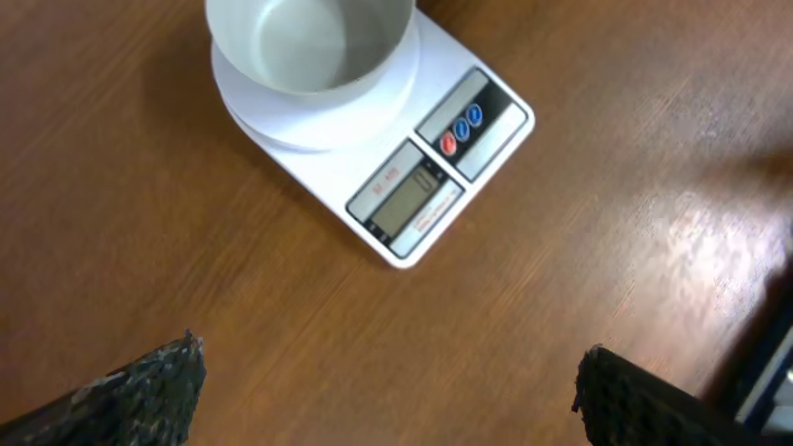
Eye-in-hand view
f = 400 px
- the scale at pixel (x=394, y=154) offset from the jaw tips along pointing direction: 20.4 centimeters
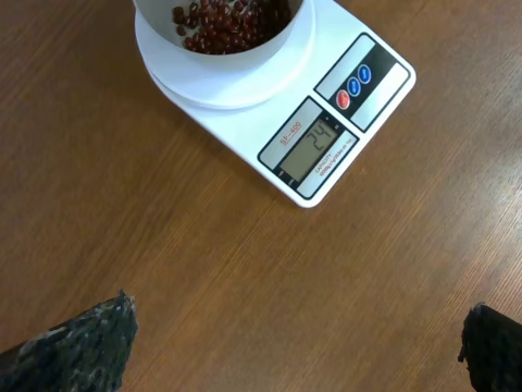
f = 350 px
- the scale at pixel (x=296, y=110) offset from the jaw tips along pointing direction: 22.0 centimeters
